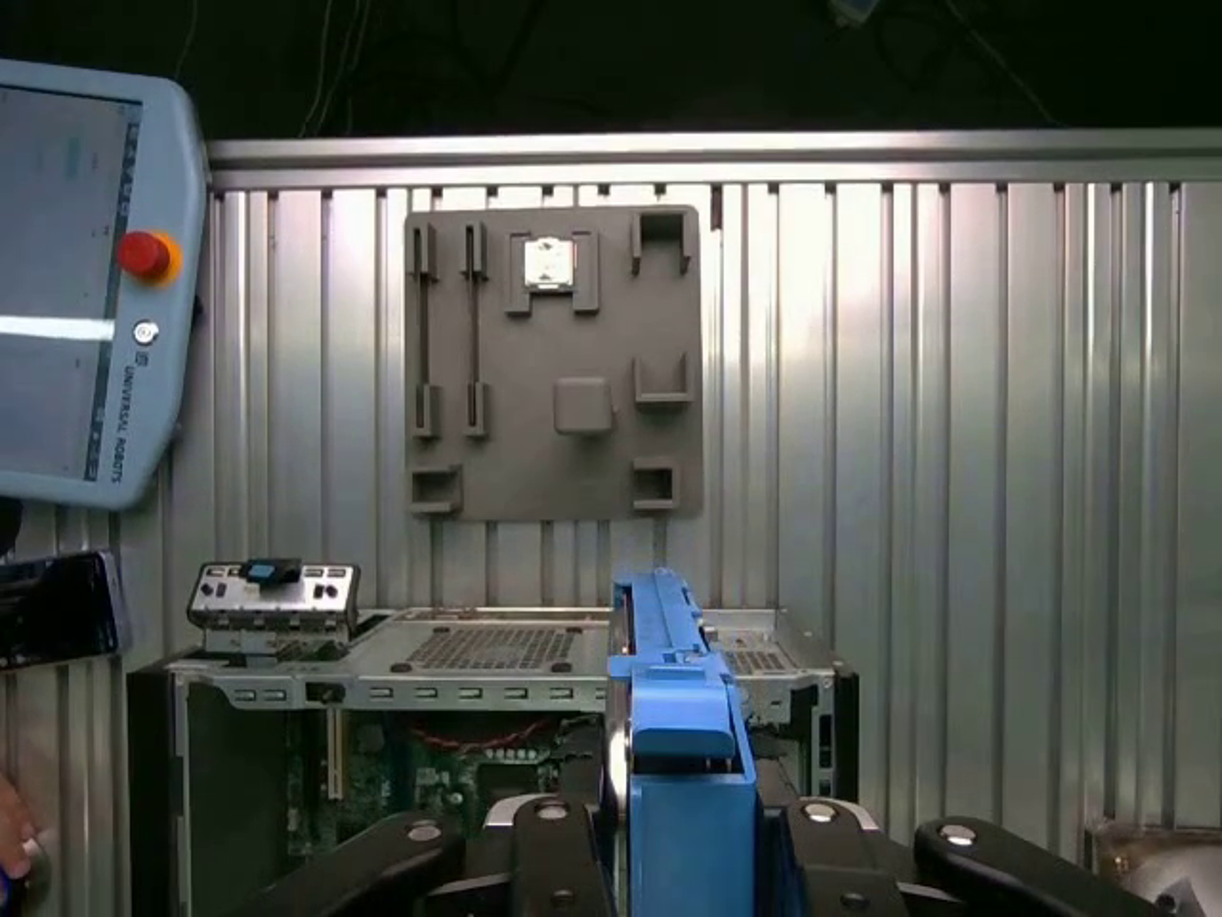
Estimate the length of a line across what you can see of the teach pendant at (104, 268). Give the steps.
Actual size ~ 29.7 cm
Edge pixels: (104, 71), (104, 509)
Size in the image = 509 - 71 = 438 px
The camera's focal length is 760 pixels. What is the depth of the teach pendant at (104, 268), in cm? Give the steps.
Distance from the camera = focal length * actual size / size in the image = 760 * 29.7 / 438 = 51.5 cm
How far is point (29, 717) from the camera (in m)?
0.549
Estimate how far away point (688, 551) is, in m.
0.533
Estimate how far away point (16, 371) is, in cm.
51.5
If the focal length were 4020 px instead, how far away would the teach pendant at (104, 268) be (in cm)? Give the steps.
Distance from the camera = focal length * actual size / size in the image = 4020 * 29.7 / 438 = 272.6 cm
